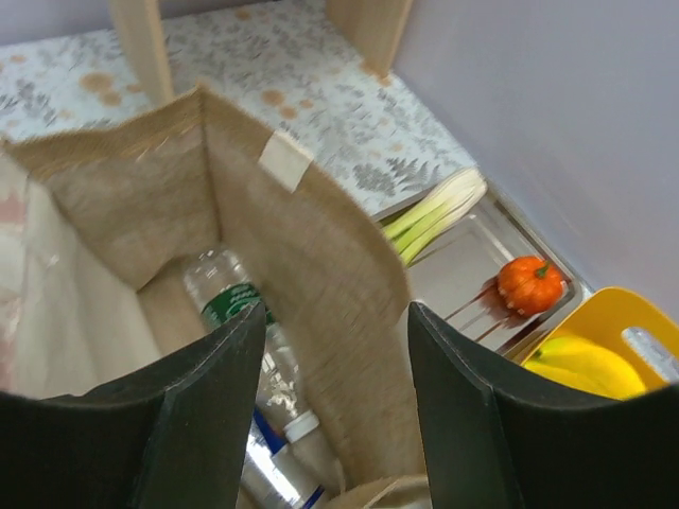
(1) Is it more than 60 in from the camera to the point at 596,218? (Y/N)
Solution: N.
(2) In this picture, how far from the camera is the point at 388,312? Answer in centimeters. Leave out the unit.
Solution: 29
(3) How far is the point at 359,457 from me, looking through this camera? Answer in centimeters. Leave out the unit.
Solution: 38
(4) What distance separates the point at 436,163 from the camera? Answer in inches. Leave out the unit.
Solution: 27
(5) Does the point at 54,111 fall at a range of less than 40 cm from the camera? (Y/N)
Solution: N.
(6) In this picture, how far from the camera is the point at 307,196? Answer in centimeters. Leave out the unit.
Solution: 31
